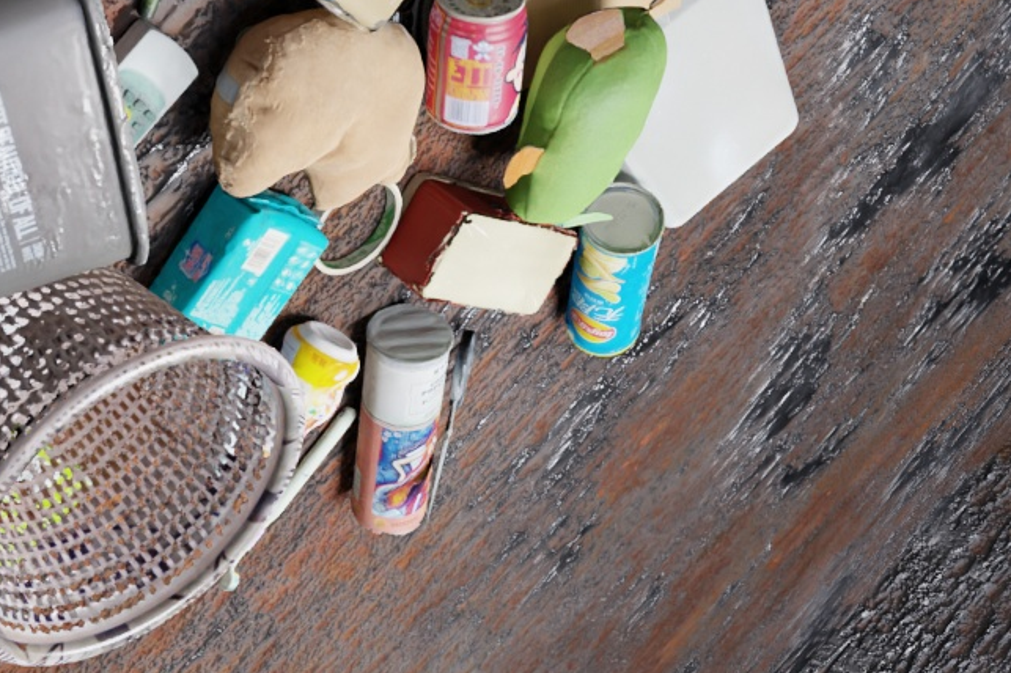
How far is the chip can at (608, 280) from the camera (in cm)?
127.3
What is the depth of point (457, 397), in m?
1.24
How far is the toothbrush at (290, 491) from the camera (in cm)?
122.8
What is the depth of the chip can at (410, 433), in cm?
122.7
